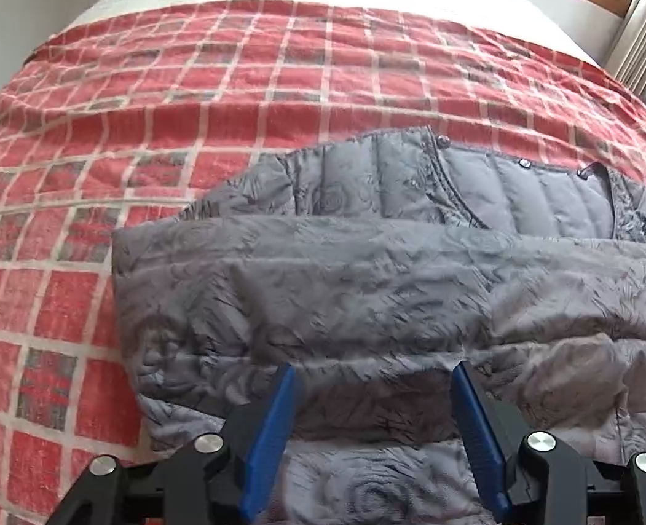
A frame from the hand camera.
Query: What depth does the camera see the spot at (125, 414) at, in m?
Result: 0.161 m
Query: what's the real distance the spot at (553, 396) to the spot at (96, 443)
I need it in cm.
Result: 21.4 cm
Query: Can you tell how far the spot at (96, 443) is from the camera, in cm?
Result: 15.0 cm
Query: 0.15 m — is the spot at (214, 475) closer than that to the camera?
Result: yes
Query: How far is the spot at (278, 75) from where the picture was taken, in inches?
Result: 12.7 in
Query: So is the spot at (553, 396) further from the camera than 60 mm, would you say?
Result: yes
